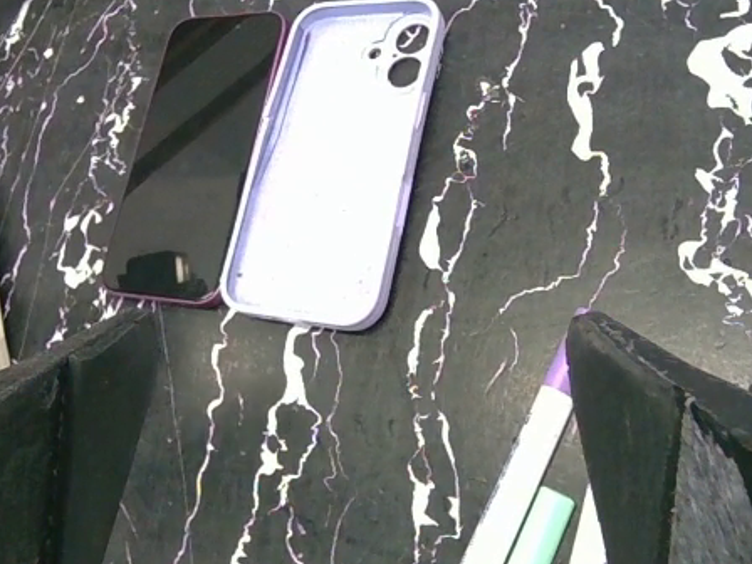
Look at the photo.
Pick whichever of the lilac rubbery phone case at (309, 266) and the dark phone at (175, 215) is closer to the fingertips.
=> lilac rubbery phone case
